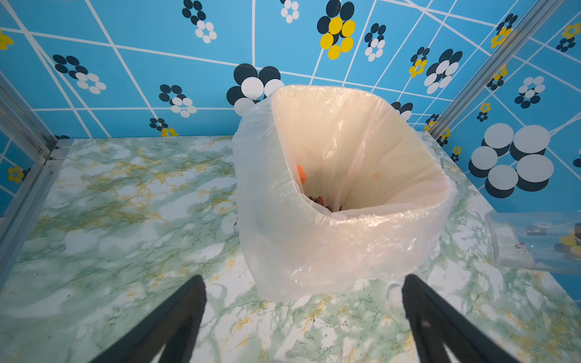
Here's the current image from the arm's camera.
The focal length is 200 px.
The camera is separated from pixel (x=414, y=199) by 26 centimeters.
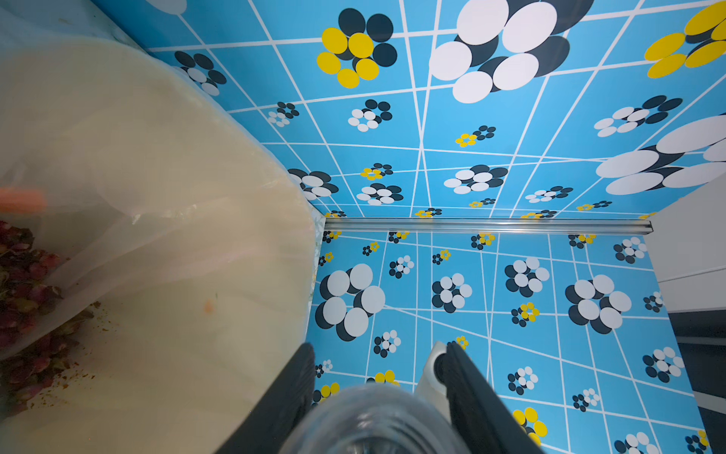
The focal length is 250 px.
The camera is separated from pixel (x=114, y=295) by 23 centimeters.
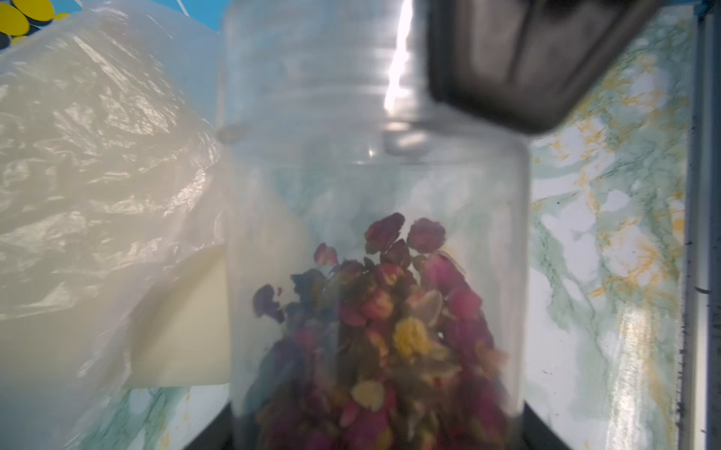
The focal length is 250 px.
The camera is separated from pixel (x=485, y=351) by 23 centimeters.
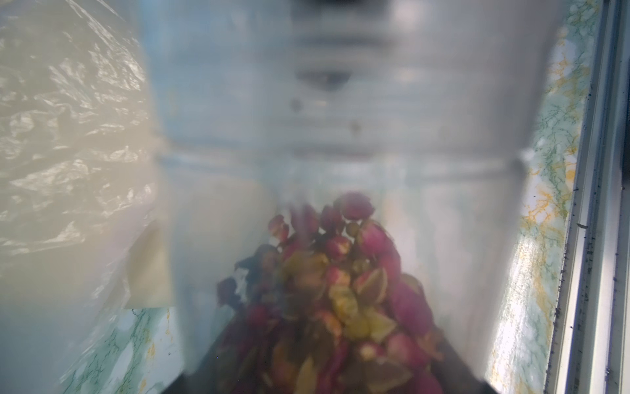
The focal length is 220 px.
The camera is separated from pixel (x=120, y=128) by 11 centimeters.
